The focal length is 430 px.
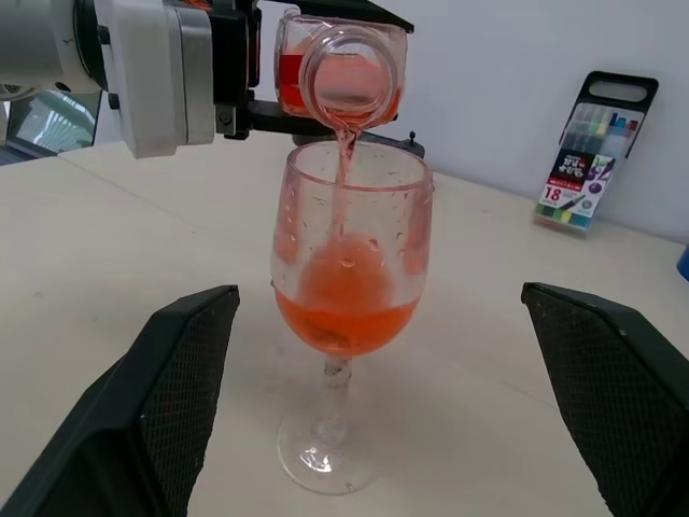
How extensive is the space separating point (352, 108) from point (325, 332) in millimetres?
96

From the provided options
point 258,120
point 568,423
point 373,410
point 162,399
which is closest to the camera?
point 162,399

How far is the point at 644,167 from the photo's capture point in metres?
0.537

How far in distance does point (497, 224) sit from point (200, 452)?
527mm

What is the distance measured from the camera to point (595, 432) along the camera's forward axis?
75 millimetres

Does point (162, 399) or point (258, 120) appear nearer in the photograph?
point (162, 399)

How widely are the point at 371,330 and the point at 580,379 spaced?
0.378 feet

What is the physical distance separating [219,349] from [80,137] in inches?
41.91

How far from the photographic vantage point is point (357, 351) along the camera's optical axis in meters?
0.201

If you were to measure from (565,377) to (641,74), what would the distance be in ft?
1.910

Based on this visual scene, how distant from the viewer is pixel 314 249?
0.176m

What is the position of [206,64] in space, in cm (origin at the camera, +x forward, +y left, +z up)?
(14.9, 4.8, 6.9)

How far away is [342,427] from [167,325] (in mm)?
210

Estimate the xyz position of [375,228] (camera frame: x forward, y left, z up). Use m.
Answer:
(0.171, -0.013, 0.012)

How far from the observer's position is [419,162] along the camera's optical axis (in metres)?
0.183

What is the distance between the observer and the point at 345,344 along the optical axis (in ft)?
0.639

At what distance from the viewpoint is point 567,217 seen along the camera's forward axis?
1.705ft

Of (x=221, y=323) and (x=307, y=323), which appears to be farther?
(x=307, y=323)

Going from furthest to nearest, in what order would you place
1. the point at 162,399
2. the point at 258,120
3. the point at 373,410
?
the point at 373,410 → the point at 258,120 → the point at 162,399

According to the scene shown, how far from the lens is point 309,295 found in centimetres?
18.3

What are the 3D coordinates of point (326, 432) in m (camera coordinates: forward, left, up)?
(0.255, 0.009, -0.105)

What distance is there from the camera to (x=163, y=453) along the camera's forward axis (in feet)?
0.204

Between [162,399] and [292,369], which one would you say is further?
[292,369]
